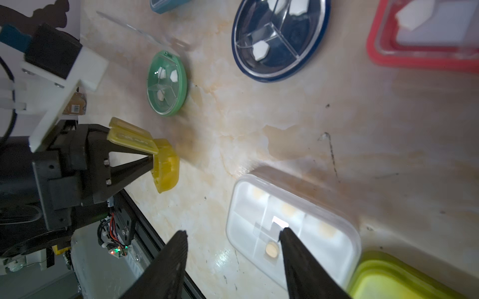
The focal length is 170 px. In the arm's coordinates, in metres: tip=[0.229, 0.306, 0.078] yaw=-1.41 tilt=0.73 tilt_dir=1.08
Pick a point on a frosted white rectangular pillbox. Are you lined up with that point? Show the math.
Frosted white rectangular pillbox: at (310, 207)
Where the gripper would land, going straight down: (271, 210)
Error right in the picture ≈ 0.028 m
Error up in the picture ≈ 0.007 m
Picture right, in the arm's axes = (cos(yaw), sin(yaw)) = (cos(-1.41), sin(-1.41)) = (0.160, -0.987)
Picture up, in the arm's axes = (-sin(yaw), cos(yaw)) = (0.987, 0.160)
Move = error right × picture right + error up × picture up = 0.028 × (0.160, -0.987) + 0.007 × (0.987, 0.160) = (0.011, -0.027) m
New position = tip + move = (0.229, 0.306) + (0.011, -0.027) = (0.240, 0.279) m
Length of the move = √(0.011² + (-0.027)²) = 0.029 m
Lined up (within 0.02 m)? 0.029 ≥ 0.02, so no
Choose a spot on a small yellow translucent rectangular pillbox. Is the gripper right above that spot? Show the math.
Small yellow translucent rectangular pillbox: at (167, 168)
Where the gripper would land, going straight down: (271, 210)
Error right in the picture ≈ -0.117 m
Error up in the picture ≈ 0.021 m
Picture right, in the arm's axes = (cos(yaw), sin(yaw)) = (cos(-1.41), sin(-1.41)) = (0.160, -0.987)
Picture up, in the arm's axes = (-sin(yaw), cos(yaw)) = (0.987, 0.160)
Move = error right × picture right + error up × picture up = -0.117 × (0.160, -0.987) + 0.021 × (0.987, 0.160) = (0.002, 0.119) m
New position = tip + move = (0.229, 0.306) + (0.002, 0.119) = (0.231, 0.425) m
Length of the move = √(0.002² + 0.119²) = 0.119 m
Lined up (within 0.02 m)? 0.119 ≥ 0.02, so no
